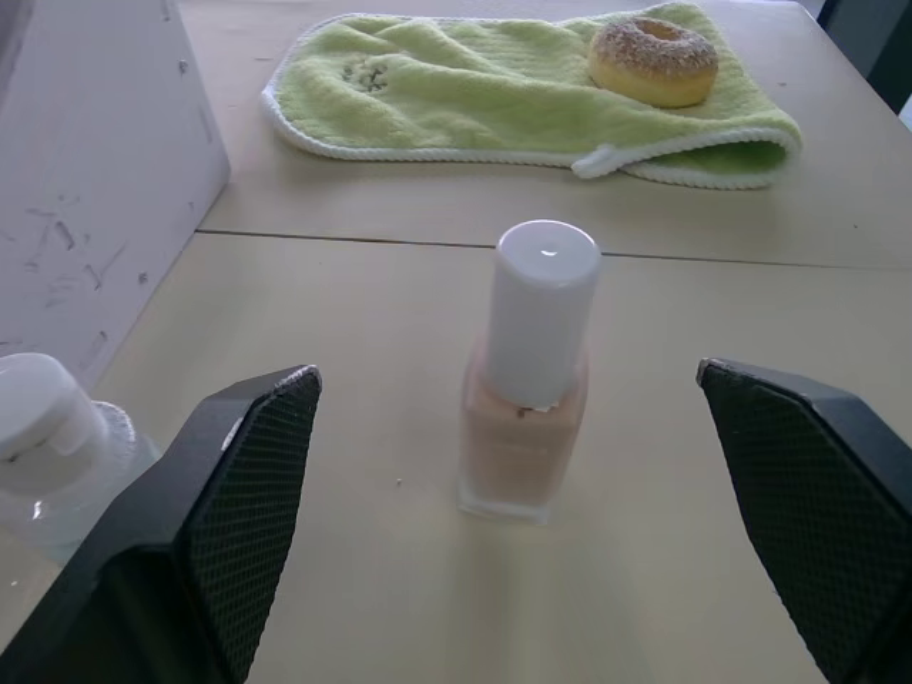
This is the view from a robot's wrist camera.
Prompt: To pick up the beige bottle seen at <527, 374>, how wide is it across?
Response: I'd estimate 3.2 cm.

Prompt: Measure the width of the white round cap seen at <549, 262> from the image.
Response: Approximately 2.4 cm.

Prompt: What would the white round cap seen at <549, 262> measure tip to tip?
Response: About 4.8 cm.

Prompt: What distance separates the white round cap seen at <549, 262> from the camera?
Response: 12.7 cm from the camera.

